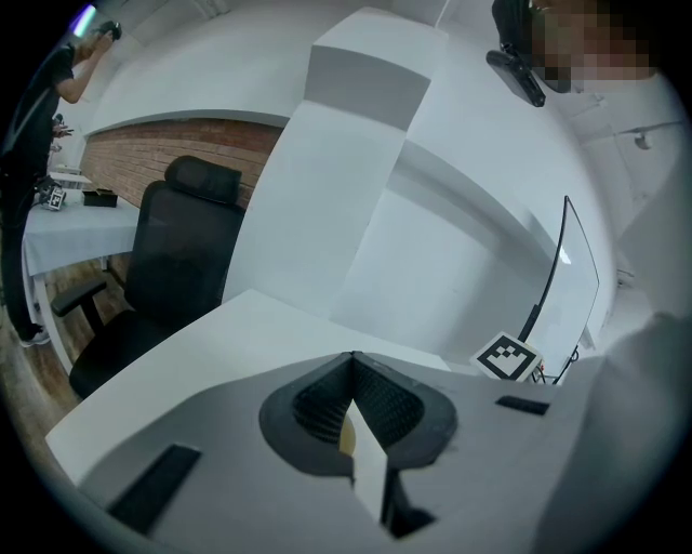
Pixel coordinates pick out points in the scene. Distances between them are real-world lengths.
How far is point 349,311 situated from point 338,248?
0.346m

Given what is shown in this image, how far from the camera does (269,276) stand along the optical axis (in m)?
0.525

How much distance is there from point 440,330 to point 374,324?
0.369 metres

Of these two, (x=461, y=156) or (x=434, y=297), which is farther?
(x=434, y=297)

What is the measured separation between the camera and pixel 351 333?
539mm

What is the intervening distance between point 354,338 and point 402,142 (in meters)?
0.686

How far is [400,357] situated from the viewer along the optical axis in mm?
502

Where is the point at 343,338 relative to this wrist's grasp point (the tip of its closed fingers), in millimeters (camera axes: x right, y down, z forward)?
(-21, 150, 379)

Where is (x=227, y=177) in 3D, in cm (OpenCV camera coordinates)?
(-49.9, -39.8, 53.0)

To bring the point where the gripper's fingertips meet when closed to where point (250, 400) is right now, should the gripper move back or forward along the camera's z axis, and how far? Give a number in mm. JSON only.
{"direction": "back", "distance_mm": 59}

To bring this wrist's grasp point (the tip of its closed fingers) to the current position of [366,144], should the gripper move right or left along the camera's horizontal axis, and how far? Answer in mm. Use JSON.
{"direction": "right", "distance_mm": 53}

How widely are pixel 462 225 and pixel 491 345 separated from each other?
28.62 inches

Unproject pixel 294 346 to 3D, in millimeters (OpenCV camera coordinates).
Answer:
(-126, 176, 360)

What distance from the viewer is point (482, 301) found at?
0.746 meters

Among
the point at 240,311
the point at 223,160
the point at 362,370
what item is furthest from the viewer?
the point at 223,160

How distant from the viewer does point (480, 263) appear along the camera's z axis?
2.323ft

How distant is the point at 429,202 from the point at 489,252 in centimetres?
43.4

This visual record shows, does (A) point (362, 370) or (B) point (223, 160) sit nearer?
(A) point (362, 370)

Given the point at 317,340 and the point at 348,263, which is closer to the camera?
the point at 317,340

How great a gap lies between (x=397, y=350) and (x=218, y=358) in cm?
53.8

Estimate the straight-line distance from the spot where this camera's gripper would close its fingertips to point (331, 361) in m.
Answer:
0.024

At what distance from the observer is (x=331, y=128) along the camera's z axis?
0.440 m

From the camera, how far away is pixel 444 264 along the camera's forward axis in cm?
70.8

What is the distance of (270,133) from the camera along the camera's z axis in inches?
23.31

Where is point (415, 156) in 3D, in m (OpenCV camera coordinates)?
(0.273, -0.469, 0.541)

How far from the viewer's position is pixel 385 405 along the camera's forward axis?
0.073 meters

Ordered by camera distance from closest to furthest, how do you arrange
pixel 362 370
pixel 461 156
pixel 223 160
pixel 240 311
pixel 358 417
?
1. pixel 362 370
2. pixel 358 417
3. pixel 240 311
4. pixel 461 156
5. pixel 223 160
